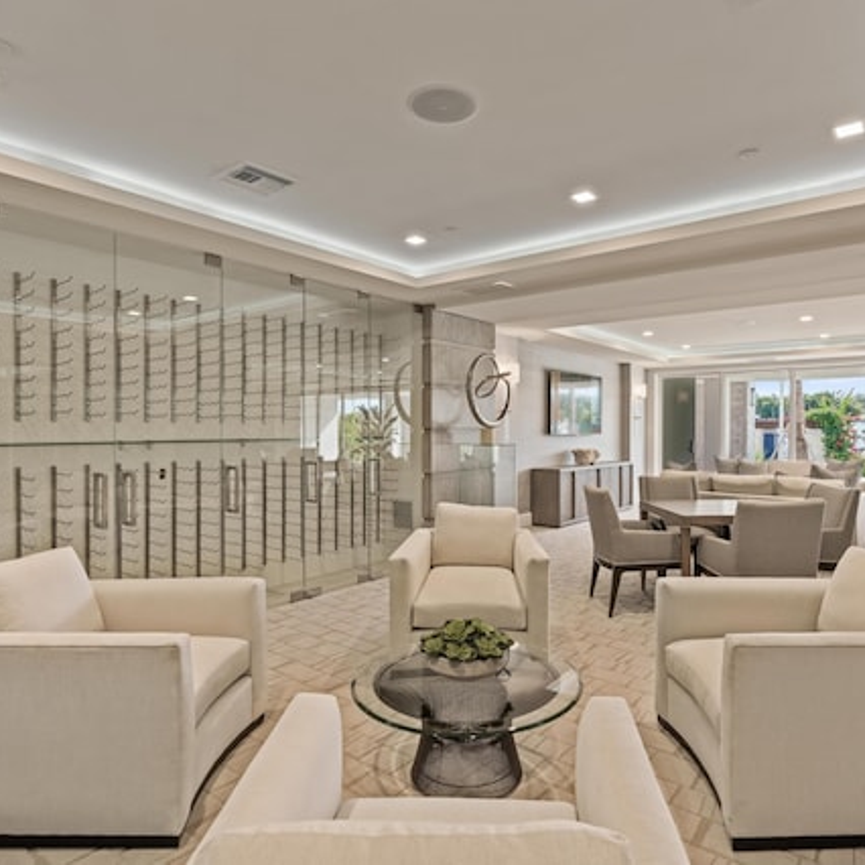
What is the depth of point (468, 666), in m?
2.342
